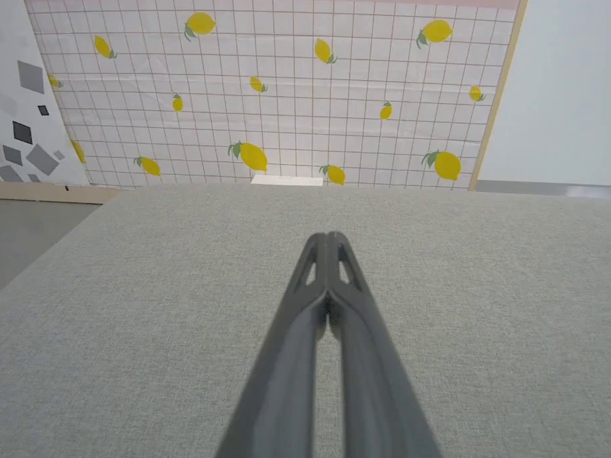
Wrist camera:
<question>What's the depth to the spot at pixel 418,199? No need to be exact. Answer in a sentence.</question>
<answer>By my estimate, the spot at pixel 418,199 is 452 millimetres from the camera.</answer>
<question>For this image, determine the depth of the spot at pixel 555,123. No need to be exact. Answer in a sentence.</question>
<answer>In this image, the depth of the spot at pixel 555,123 is roughly 1048 millimetres.</answer>
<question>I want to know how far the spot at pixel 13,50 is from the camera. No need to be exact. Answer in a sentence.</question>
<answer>The spot at pixel 13,50 sits 872 millimetres from the camera.</answer>
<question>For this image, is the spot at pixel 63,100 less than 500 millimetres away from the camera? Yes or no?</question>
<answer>no</answer>
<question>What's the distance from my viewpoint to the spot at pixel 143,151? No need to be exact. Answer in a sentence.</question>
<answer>The range from the camera to the spot at pixel 143,151 is 1029 millimetres.</answer>
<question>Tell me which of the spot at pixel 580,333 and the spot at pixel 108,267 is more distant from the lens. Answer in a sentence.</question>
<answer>Given the spot at pixel 580,333 and the spot at pixel 108,267, the farther one from the lens is the spot at pixel 108,267.</answer>
